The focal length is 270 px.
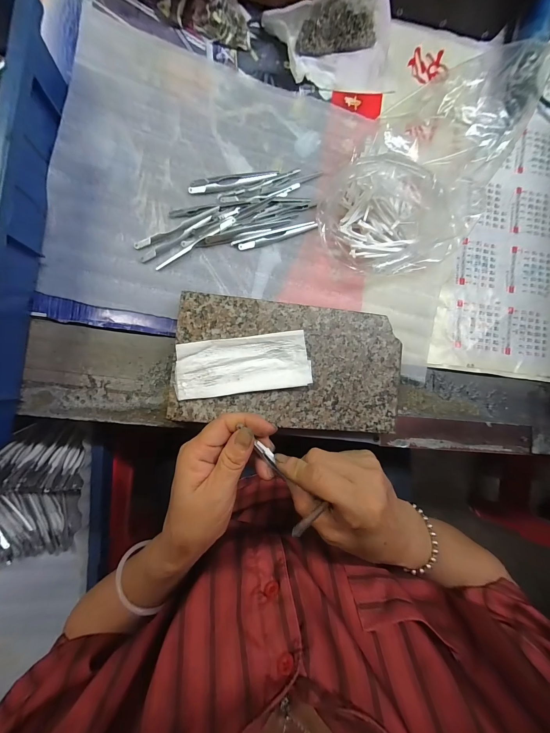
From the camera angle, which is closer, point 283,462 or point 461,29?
point 283,462

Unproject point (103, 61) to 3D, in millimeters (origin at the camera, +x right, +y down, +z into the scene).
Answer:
(-186, -330, 296)

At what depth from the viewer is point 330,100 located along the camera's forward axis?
0.343m

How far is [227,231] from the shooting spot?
31.1 centimetres

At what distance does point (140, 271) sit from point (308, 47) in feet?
1.098

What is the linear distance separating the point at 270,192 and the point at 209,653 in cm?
43.5

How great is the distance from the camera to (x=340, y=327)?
0.300m

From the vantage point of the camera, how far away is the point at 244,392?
0.928 feet

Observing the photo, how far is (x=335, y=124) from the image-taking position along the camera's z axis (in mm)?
339

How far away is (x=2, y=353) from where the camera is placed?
24.9 cm

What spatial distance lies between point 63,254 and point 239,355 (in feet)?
0.729

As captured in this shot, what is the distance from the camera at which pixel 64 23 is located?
304 mm

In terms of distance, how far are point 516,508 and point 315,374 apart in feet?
3.540

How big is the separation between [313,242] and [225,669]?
1.305ft

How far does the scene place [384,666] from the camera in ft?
0.647

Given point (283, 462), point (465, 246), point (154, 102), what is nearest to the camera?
point (283, 462)

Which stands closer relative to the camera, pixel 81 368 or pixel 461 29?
pixel 81 368

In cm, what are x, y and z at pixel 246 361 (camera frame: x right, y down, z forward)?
(-2.9, -0.5, 28.4)

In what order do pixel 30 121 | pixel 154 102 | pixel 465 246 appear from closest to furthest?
pixel 30 121 → pixel 154 102 → pixel 465 246

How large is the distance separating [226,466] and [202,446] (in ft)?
0.081

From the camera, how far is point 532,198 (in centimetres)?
37.4

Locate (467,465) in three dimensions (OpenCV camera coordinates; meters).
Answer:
(0.741, 0.380, 1.054)
